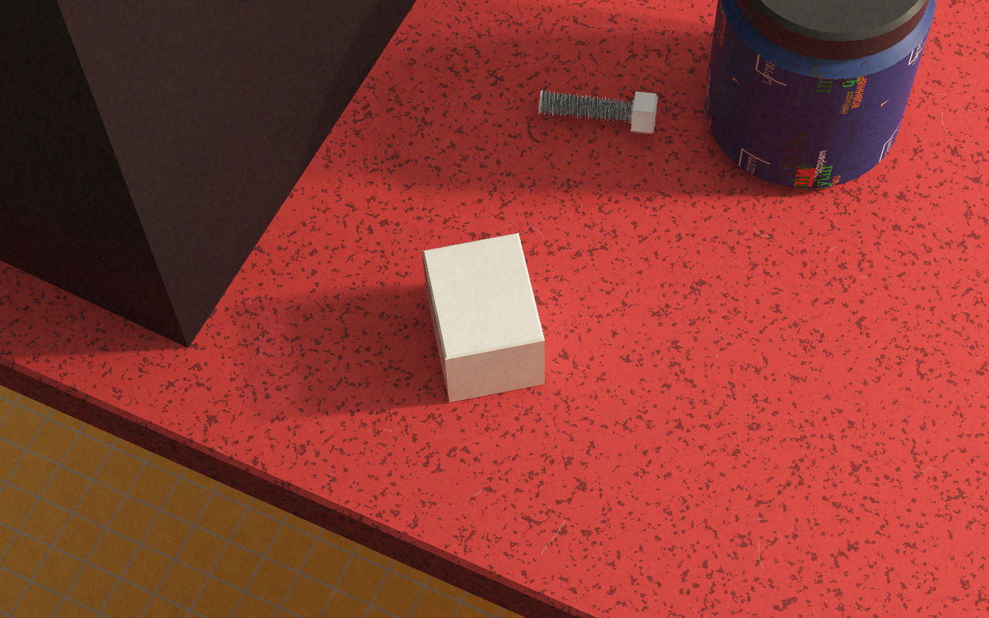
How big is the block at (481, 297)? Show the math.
Physical size: about 5.7 cm
Opposite edges: (470, 242), (500, 392)
Apparent size = sqrt((500 - 470)^2 + (392 - 242)^2) = 153 px
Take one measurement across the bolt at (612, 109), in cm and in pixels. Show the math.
Physical size: about 4.7 cm
Opposite edges: (539, 101), (655, 114)
Apparent size = sqrt((655 - 539)^2 + (114 - 101)^2) = 117 px
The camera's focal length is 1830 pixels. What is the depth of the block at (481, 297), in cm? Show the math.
Depth = focal length * physical size / apparent size = 1830 * 5.7 / 153 = 68.2 cm
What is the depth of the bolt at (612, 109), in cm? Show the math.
Depth = focal length * physical size / apparent size = 1830 * 4.7 / 117 = 73.5 cm
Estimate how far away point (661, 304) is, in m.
0.69
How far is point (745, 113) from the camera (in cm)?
68.5
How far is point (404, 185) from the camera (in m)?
0.72
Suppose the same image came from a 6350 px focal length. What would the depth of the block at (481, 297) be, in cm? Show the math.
Depth = focal length * physical size / apparent size = 6350 * 5.7 / 153 = 236.6 cm
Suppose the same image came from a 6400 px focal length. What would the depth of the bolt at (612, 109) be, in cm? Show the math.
Depth = focal length * physical size / apparent size = 6400 * 4.7 / 117 = 257.1 cm
